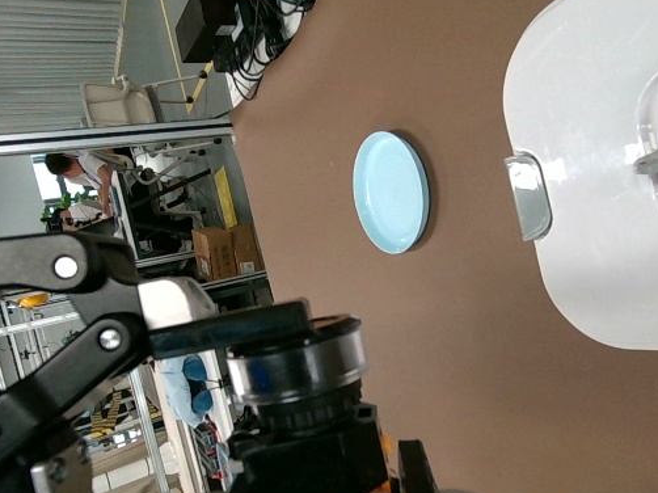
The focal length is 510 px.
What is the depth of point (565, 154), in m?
0.339
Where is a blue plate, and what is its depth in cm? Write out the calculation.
Location: (388, 177)
Edges: (382, 131), (399, 252)
Apparent span = √((399 − 382)² + (252 − 131)²) = 122 px
True span ≈ 18.1 cm
Depth = focal length × true span / apparent span = 510 × 18.1 / 122 = 75.7 cm
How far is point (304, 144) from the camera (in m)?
1.003
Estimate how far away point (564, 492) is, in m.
0.619
